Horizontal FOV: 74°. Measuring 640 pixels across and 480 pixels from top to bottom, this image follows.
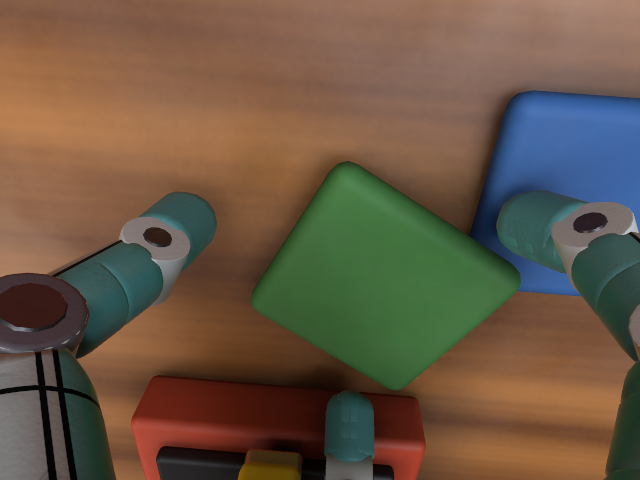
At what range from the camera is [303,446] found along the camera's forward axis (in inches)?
5.63

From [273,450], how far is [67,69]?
0.421 ft

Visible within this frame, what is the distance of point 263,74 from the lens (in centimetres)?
10.3

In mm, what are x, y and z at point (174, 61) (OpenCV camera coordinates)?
(-35, -43, 102)

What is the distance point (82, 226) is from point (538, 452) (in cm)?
18.9

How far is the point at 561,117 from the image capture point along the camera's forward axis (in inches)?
3.73

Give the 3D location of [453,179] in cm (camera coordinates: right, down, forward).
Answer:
(3.6, -1.6, 11.4)

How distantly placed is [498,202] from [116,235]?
108 mm

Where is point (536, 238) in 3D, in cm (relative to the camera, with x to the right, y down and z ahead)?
(4.5, 0.0, 8.9)

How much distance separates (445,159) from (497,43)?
1.13 inches

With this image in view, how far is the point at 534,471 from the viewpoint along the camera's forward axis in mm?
180

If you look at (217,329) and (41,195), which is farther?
(217,329)

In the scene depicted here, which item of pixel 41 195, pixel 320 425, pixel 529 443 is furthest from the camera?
pixel 529 443

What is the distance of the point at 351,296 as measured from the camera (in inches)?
4.62

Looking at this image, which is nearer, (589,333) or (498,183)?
(498,183)

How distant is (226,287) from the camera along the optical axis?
0.137 m

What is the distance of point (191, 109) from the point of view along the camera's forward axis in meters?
0.108

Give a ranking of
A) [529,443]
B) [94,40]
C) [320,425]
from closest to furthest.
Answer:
1. [94,40]
2. [320,425]
3. [529,443]

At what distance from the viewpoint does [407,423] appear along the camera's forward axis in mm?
148

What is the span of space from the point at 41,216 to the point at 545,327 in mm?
160

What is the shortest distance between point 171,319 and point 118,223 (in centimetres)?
3.8

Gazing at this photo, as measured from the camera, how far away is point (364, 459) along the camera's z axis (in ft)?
0.417

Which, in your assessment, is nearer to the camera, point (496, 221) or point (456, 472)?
point (496, 221)
